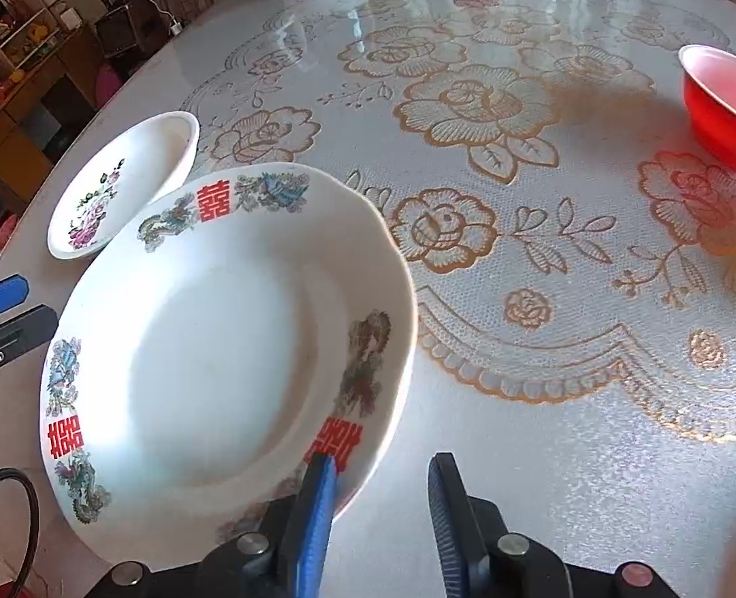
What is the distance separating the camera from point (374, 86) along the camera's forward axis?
11.73 inches

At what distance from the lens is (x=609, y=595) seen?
0.055 meters

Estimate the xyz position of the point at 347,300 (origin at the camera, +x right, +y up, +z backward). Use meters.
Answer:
(-0.008, -0.001, -0.174)

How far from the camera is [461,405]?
166mm

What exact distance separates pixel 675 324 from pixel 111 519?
276 mm

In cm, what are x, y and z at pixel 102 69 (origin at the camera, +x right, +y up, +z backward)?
(-167.1, 152.1, -197.3)

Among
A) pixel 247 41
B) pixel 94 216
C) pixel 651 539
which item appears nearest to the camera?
pixel 651 539

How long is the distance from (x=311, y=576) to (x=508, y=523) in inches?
4.01

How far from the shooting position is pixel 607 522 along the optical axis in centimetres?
12.8

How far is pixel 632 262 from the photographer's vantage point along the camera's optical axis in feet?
0.594

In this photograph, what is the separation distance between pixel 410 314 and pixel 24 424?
290mm

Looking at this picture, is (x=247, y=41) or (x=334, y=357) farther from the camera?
(x=247, y=41)

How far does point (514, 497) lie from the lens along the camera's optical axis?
0.469ft

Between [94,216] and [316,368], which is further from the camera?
[94,216]

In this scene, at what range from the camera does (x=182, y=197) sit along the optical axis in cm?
21.5

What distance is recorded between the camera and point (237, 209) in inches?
8.21

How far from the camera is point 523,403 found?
0.528 feet

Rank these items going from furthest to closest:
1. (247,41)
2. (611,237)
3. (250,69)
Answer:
(247,41)
(250,69)
(611,237)

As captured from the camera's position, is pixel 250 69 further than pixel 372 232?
Yes

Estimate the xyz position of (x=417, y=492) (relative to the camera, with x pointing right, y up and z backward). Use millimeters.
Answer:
(20, -76, -152)

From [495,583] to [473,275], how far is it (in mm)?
150

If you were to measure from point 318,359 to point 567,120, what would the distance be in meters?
0.223

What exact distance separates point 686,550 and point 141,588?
0.191 metres
